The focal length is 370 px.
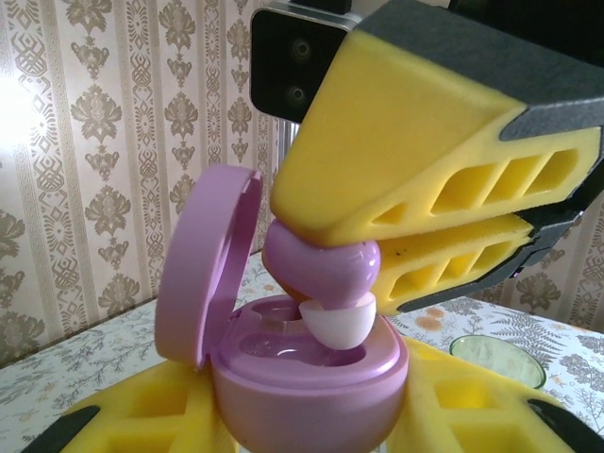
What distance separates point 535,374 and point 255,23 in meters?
0.375

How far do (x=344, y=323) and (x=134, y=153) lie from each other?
56.4cm

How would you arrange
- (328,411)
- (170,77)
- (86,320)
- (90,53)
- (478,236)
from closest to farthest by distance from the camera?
(328,411) < (478,236) < (90,53) < (86,320) < (170,77)

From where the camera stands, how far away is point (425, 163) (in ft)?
0.177

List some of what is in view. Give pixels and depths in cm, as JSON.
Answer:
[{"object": "purple earbud", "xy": [317, 263], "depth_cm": 6.0}, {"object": "open charging case", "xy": [302, 386], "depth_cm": 5.7}]

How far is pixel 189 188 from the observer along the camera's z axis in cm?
64.8

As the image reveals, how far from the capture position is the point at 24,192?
1.428ft

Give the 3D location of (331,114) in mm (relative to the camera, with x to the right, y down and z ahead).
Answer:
(4, -19, 62)

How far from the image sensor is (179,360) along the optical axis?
0.063 meters

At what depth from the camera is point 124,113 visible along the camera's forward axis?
52.2 centimetres

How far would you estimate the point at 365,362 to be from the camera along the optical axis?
0.063 m

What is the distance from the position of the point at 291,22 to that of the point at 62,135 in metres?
0.445

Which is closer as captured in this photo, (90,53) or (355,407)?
(355,407)

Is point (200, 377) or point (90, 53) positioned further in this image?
point (90, 53)

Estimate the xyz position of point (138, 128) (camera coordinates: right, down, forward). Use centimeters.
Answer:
(-24.9, -14.7, 54.5)

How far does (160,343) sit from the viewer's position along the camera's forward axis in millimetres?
61

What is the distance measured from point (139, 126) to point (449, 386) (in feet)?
1.901

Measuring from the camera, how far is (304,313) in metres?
0.067
